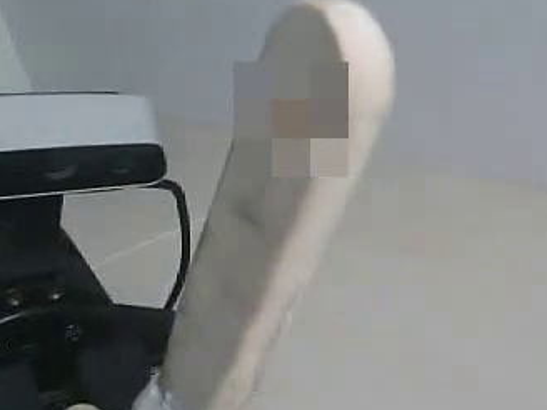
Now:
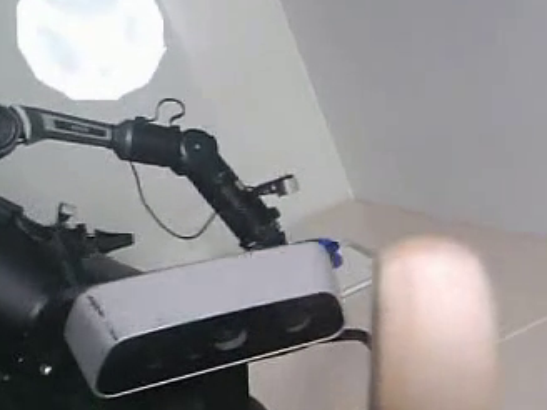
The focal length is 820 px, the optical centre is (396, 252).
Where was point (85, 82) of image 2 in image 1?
out of view
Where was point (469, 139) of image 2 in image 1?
[180, 27]
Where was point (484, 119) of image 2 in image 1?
[198, 6]
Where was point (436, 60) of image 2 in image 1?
out of view
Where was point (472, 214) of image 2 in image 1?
[179, 107]
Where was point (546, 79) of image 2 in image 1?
out of view
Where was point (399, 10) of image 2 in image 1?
out of view
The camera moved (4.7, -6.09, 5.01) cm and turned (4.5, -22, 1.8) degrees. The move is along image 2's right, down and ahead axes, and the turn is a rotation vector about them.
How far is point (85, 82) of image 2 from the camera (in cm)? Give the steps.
In image 1: out of view, so can't triangulate
Depth by eye ≈ 192.7 cm
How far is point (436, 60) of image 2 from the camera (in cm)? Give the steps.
In image 1: out of view, so can't triangulate
Depth by eye ≈ 120.9 cm
